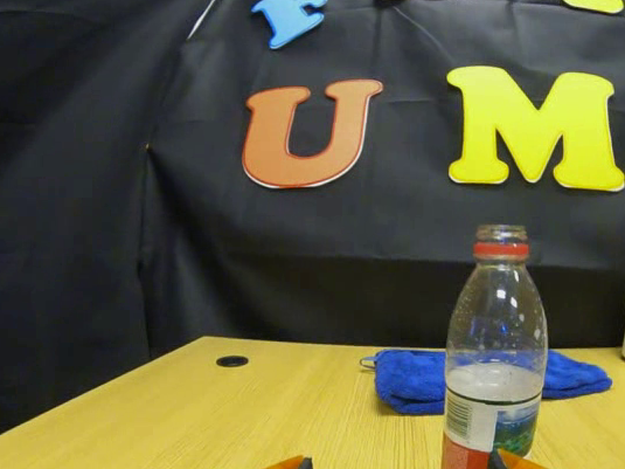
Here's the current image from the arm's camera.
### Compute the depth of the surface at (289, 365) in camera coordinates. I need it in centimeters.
52.9 centimeters.

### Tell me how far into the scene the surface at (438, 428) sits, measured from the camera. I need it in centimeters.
29.9 centimeters.

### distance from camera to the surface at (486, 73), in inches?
24.8 inches.

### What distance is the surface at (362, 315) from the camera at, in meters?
0.644 meters.

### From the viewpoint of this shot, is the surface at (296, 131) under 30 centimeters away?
No.

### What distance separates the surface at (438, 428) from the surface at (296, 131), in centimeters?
65.0 centimeters.

